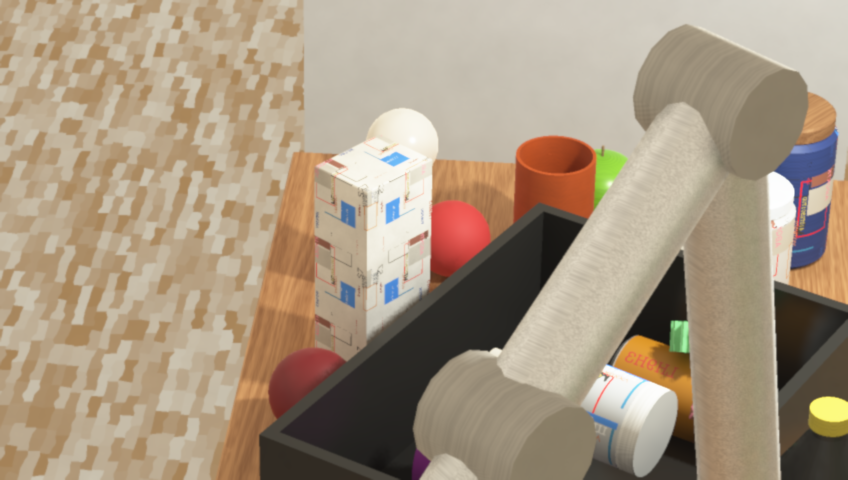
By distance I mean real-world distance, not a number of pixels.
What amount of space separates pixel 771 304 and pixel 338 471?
44.0 cm

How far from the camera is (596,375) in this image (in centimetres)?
149.8

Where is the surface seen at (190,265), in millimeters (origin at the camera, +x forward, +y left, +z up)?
(3964, 336, -37)

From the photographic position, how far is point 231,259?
3979mm

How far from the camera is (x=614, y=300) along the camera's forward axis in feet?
4.903

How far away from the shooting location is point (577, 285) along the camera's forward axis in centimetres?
149.4

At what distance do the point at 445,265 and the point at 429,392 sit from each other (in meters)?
0.894

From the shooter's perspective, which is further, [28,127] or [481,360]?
[28,127]

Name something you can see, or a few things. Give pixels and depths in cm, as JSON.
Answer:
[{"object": "ball", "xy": [455, 235], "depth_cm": 236.6}]

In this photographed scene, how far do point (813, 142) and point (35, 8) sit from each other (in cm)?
252.0

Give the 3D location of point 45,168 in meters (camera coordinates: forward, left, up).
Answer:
(4.195, 0.577, 0.109)

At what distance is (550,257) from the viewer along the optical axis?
228.9 cm

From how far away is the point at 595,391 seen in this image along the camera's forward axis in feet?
6.655

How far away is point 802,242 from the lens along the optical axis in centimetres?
240.9

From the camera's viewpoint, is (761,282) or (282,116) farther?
(282,116)

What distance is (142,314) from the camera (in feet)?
12.633

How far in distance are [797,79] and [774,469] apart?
292 millimetres

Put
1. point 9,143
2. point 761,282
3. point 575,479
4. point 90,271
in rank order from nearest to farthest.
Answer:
point 575,479 → point 761,282 → point 90,271 → point 9,143
